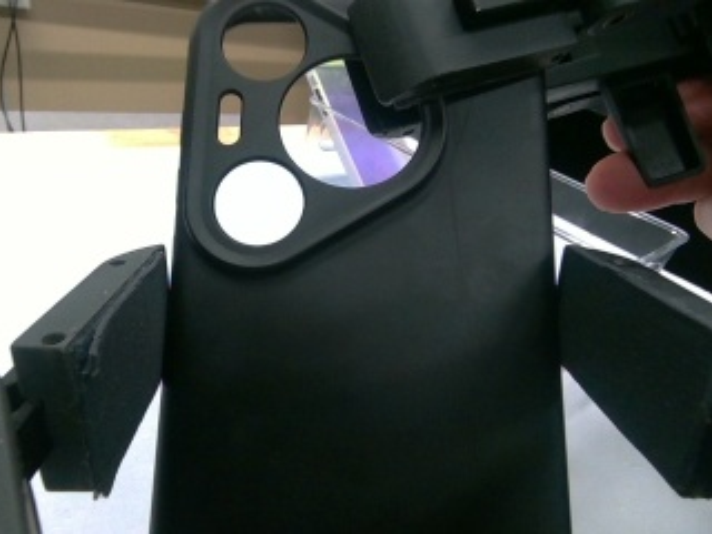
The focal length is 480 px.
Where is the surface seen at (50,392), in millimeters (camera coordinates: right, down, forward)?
(-39, 16, 58)

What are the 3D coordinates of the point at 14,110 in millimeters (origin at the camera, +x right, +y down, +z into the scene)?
(-928, -428, 1224)

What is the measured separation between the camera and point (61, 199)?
0.997ft

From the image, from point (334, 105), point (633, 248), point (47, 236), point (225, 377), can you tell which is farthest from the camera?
point (334, 105)

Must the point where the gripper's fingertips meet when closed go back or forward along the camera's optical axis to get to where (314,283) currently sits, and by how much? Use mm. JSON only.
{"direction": "back", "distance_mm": 29}

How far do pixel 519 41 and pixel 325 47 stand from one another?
38 mm

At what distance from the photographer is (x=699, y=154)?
0.424 ft

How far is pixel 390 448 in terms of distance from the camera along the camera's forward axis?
0.078 metres

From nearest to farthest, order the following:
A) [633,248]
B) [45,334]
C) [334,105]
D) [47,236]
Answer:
[45,334] < [47,236] < [633,248] < [334,105]

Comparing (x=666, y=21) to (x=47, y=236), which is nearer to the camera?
(x=666, y=21)

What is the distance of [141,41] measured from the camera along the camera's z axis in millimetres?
1302

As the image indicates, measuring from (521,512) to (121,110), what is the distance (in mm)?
1581

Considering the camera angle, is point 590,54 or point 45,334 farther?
point 590,54

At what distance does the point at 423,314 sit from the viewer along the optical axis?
3.29 inches

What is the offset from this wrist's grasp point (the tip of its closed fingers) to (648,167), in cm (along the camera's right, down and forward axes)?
(7.5, -2.7, 1.8)

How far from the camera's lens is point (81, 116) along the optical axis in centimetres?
132.6

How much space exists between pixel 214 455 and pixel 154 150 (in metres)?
0.387

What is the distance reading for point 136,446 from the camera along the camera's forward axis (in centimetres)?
17.5

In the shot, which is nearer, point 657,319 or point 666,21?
point 657,319

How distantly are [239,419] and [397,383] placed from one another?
0.026m

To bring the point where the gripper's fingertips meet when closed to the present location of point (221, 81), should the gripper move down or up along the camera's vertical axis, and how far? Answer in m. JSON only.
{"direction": "up", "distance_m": 0.039}

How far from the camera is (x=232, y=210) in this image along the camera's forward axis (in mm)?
348

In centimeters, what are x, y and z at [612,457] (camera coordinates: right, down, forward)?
(12.0, 8.9, 23.7)

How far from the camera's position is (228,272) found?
0.083 meters

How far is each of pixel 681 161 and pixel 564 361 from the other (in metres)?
0.076

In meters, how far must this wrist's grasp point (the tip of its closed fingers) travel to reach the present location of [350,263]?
0.027
